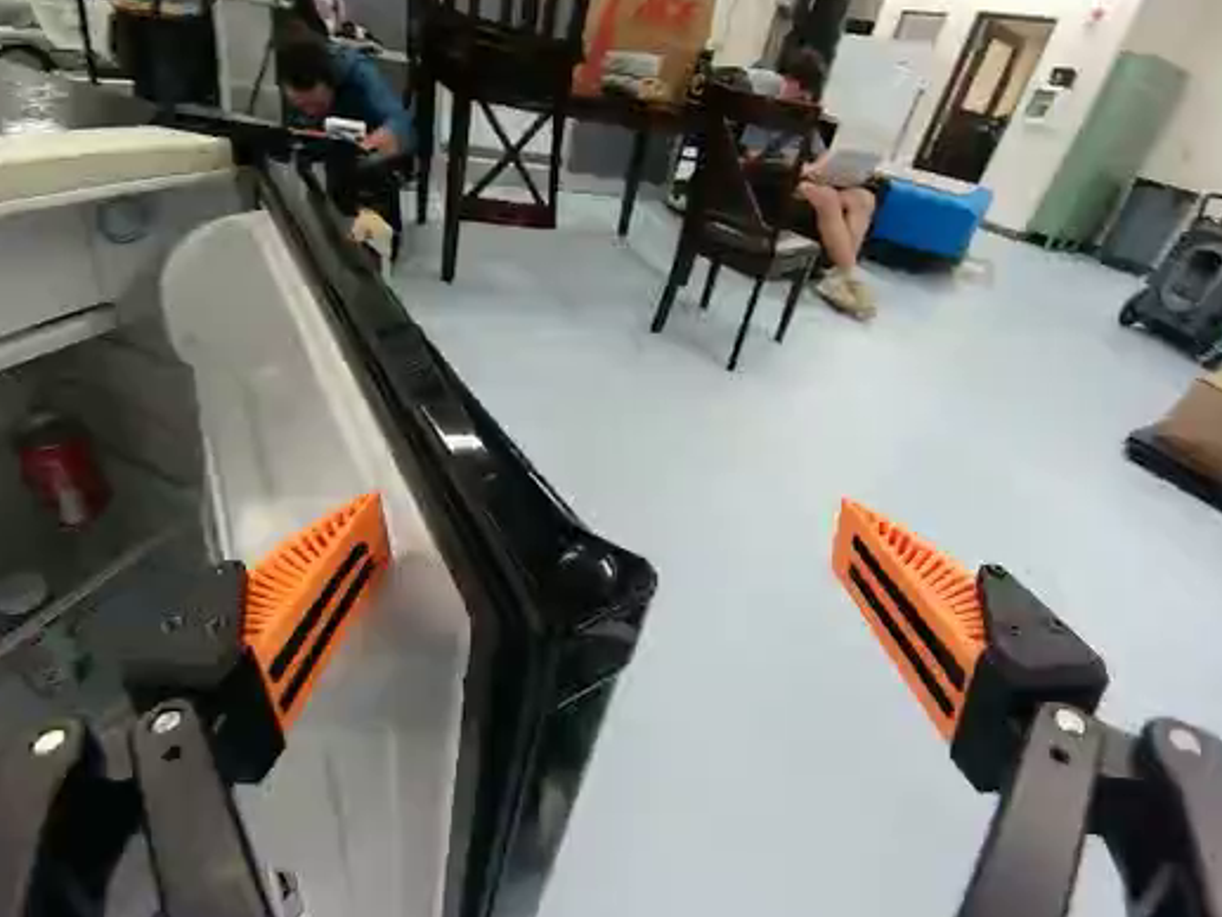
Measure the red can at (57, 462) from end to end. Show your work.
Physical size ≈ 12.0 cm
Edge pixels: (40, 415), (82, 527)
Size in pixels = sqrt((82 - 40)^2 + (527 - 415)^2) = 120 px
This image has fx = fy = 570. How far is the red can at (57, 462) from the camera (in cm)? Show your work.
Distance = focal length * physical size / size in pixels = 570 * 12.0 / 120 = 57.0 cm
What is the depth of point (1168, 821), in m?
0.089
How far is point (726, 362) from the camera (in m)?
2.152
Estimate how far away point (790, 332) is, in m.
2.533
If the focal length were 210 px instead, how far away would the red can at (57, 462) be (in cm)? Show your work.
Distance = focal length * physical size / size in pixels = 210 * 12.0 / 120 = 21.0 cm
